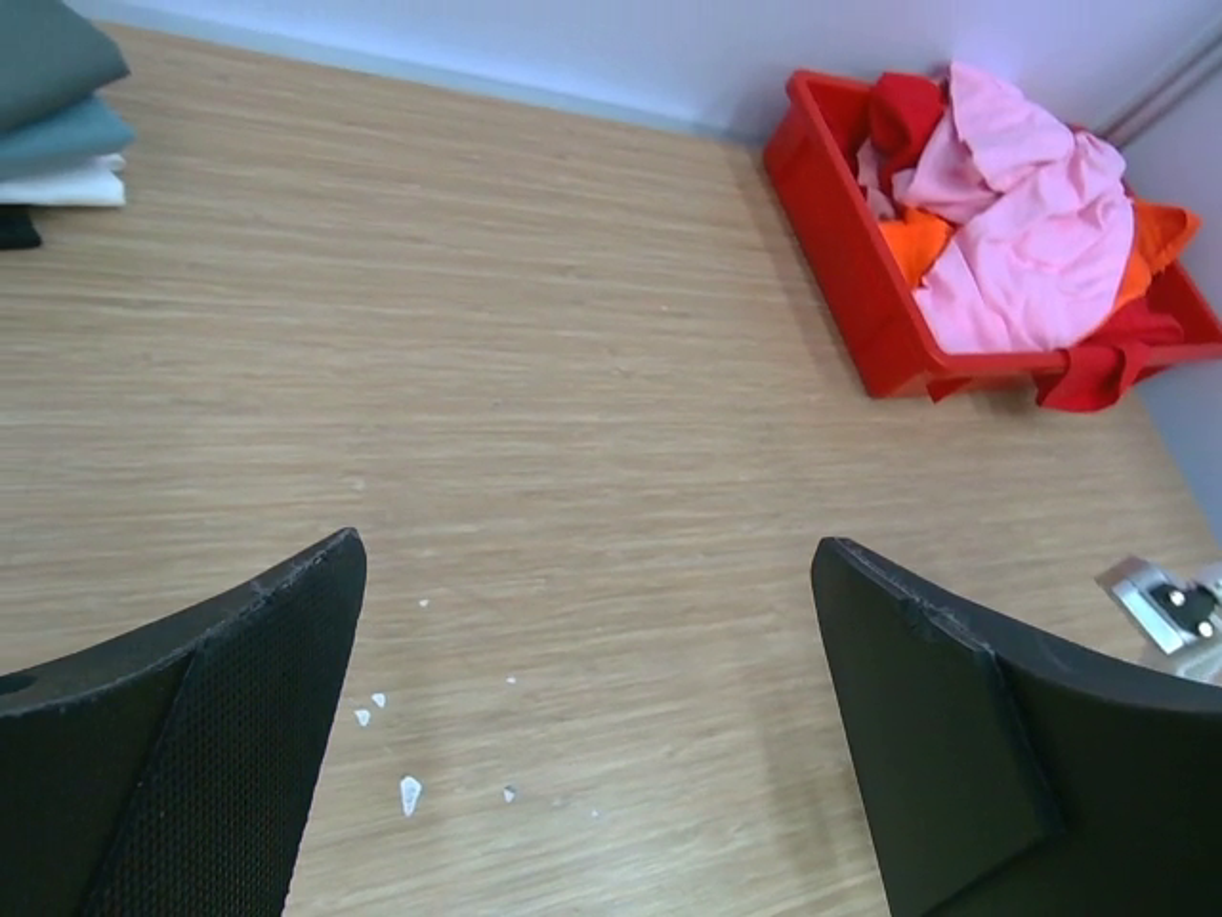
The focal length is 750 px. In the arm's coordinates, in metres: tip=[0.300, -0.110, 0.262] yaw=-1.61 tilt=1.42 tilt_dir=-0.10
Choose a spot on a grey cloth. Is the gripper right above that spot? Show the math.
Grey cloth: at (58, 58)
Where the gripper would land: (401, 755)
Gap right in the picture ≈ -0.207 m
Gap up in the picture ≈ 0.275 m
Picture right, in the arm's axes = (cos(yaw), sin(yaw)) = (cos(-1.61), sin(-1.61)) = (-0.039, -0.999)
Picture up, in the arm's axes = (-sin(yaw), cos(yaw)) = (0.999, -0.039)
Move = gap right · picture right + gap up · picture up = -0.207 · (-0.039, -0.999) + 0.275 · (0.999, -0.039) = (0.283, 0.196) m
New position = tip + move = (0.300, -0.110) + (0.283, 0.196) = (0.583, 0.086) m
Distance to move = √(0.283² + 0.196²) = 0.344 m
Lined up (within 0.02 m)? 0.344 ≥ 0.02, so no
